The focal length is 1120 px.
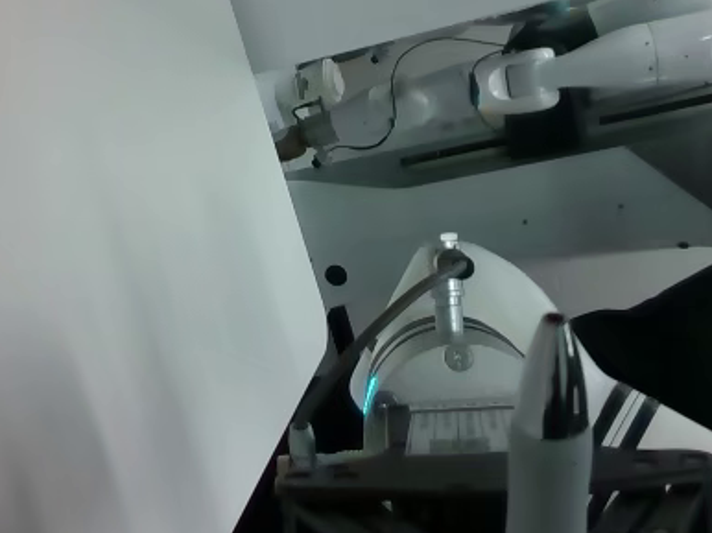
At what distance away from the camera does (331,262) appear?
2197mm

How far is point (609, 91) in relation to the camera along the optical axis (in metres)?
1.930

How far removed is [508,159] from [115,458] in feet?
5.216

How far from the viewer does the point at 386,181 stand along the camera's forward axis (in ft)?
6.855

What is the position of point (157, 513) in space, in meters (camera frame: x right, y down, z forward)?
(-0.095, 0.118, 0.538)

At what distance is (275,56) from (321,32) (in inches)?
1.46

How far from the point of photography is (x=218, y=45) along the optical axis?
0.708 metres

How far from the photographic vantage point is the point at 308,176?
2109 mm

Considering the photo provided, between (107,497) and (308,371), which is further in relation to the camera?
(308,371)

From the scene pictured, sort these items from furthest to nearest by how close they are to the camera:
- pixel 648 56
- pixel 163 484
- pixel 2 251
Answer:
pixel 648 56
pixel 163 484
pixel 2 251

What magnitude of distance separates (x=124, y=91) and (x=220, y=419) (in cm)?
18.7

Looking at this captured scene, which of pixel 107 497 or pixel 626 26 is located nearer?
pixel 107 497

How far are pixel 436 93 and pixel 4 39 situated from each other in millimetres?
1420

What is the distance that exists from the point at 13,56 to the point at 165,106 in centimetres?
14.4

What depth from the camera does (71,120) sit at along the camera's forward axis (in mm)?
519

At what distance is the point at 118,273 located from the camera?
0.538 meters

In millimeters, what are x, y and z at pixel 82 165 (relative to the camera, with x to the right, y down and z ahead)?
(-129, -48, 522)

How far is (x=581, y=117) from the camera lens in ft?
6.445

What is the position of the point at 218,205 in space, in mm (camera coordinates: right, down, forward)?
(-82, -36, 665)

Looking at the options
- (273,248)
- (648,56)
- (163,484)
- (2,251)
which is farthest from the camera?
(648,56)

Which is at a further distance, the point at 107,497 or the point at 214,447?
the point at 214,447

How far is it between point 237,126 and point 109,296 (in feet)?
0.721

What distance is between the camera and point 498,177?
2.048m
